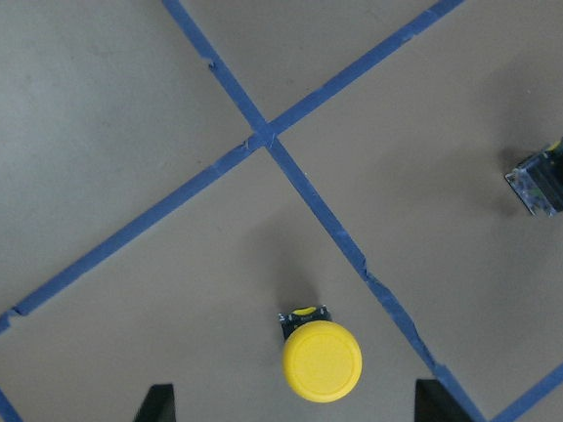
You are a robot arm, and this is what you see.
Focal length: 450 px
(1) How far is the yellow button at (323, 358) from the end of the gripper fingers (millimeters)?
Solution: 101 millimeters
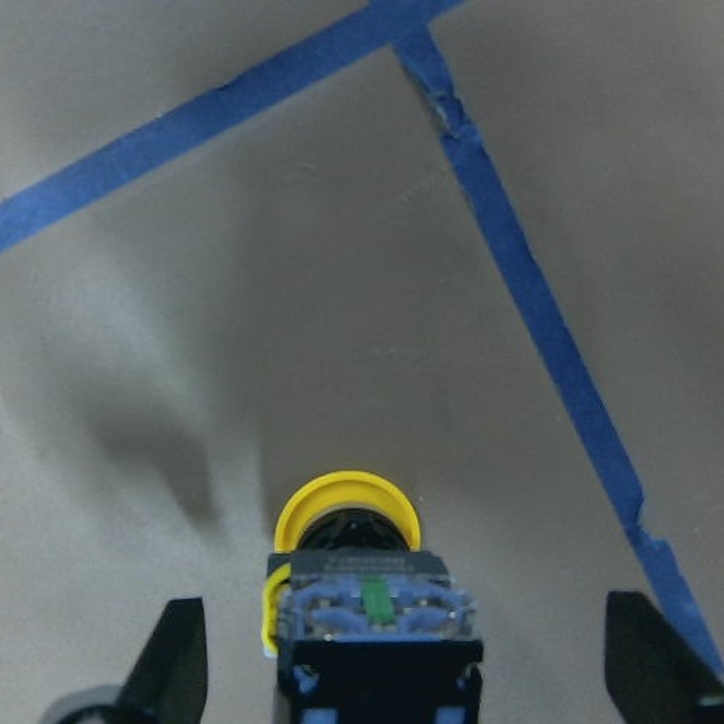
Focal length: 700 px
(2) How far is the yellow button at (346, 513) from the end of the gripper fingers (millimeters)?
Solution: 27 millimeters
